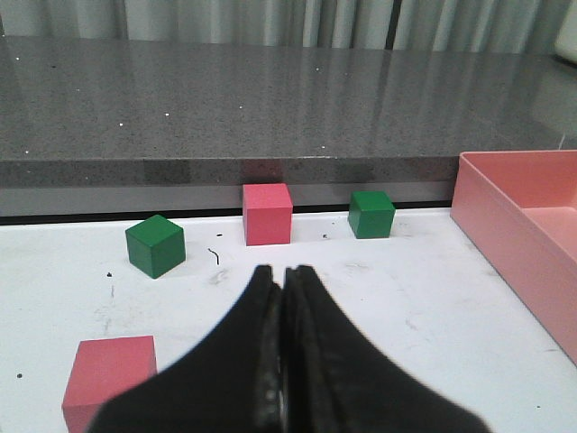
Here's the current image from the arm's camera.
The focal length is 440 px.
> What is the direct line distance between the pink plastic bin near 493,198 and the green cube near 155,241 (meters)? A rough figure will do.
approximately 0.43 meters
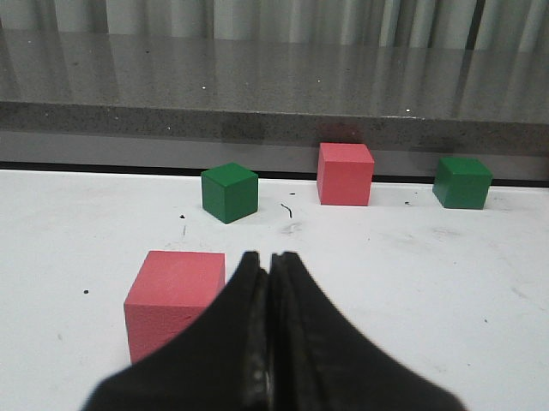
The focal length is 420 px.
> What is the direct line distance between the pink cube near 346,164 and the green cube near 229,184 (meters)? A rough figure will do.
approximately 0.14 meters
